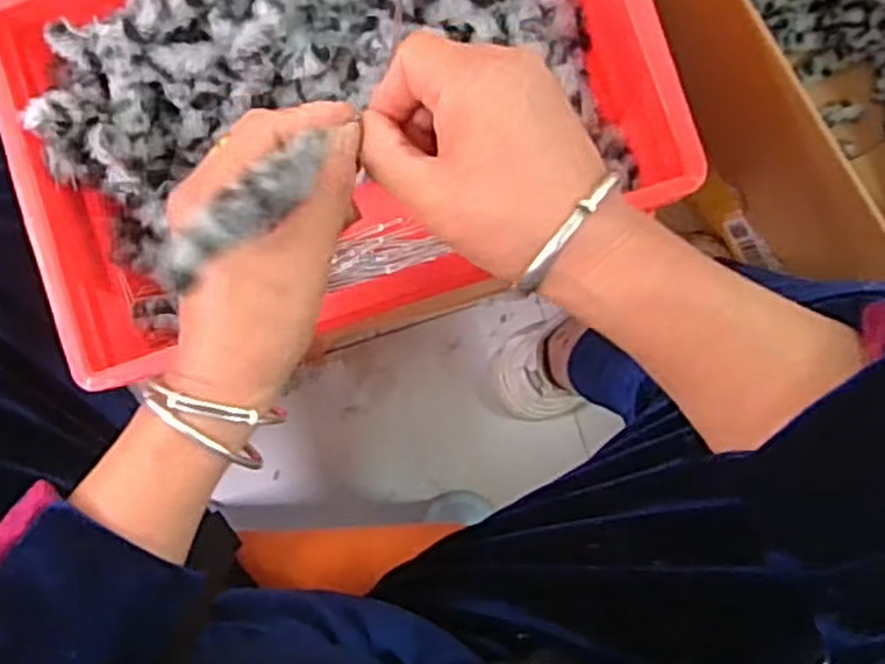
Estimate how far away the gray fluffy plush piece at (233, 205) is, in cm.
31.5
